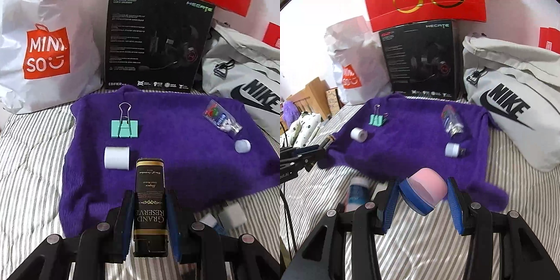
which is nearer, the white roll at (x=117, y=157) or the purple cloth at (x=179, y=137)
The white roll is nearer the lens.
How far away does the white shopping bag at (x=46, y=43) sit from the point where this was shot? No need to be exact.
About 193 mm.
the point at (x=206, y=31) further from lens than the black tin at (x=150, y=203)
yep
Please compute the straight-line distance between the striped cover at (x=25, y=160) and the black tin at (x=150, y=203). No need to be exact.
About 225 mm, straight-line.
